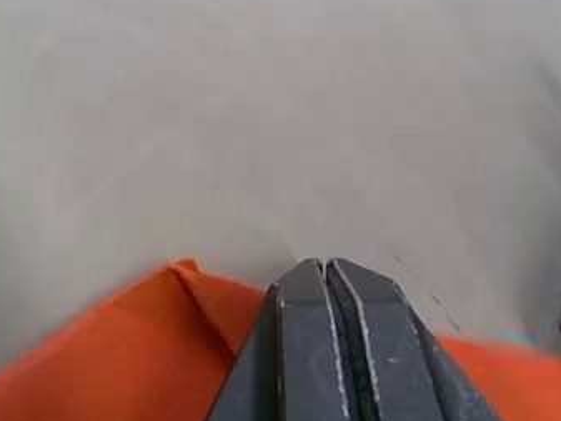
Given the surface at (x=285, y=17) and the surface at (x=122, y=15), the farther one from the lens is the surface at (x=285, y=17).
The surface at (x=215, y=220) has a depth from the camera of 10.9cm.
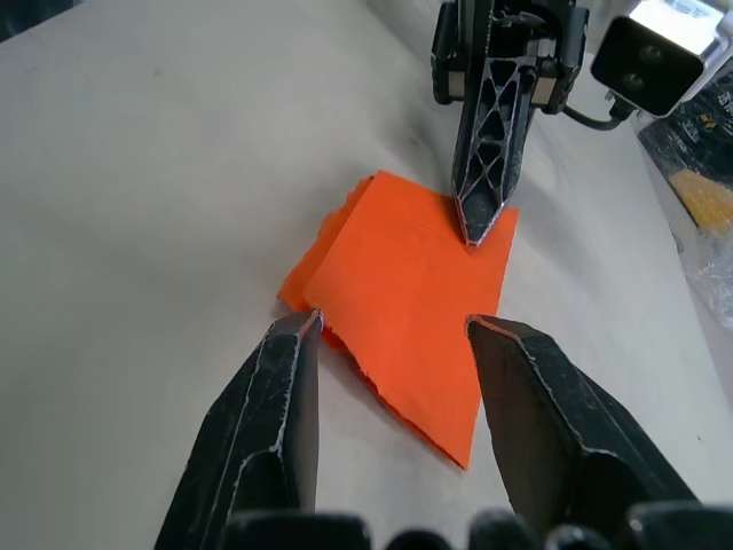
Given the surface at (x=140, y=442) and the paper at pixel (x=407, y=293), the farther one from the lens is the paper at pixel (x=407, y=293).
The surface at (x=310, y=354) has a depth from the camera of 8.4cm.
